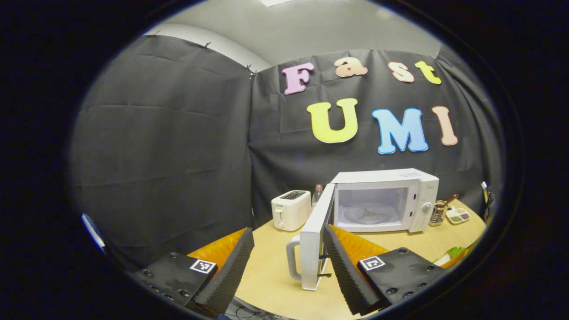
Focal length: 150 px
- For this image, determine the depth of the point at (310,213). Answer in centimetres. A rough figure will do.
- The range from the camera to the point at (310,213) is 74 centimetres.
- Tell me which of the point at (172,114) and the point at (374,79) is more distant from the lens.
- Between the point at (374,79) and the point at (172,114), the one that lies farther from the camera is the point at (374,79).
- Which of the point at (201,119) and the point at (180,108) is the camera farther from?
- Checking the point at (201,119) against the point at (180,108), the farther from the camera turns out to be the point at (201,119).
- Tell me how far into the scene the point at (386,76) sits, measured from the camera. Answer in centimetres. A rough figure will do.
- The image puts the point at (386,76) at a depth of 70 centimetres.
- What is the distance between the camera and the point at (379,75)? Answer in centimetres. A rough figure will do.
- As far as I can tell, the point at (379,75) is 73 centimetres from the camera.
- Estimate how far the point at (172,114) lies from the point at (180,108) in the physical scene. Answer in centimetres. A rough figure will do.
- The distance of the point at (180,108) from the point at (172,114) is about 7 centimetres.
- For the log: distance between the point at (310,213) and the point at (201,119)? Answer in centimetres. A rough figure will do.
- Measured point to point, the point at (310,213) and the point at (201,119) are 92 centimetres apart.
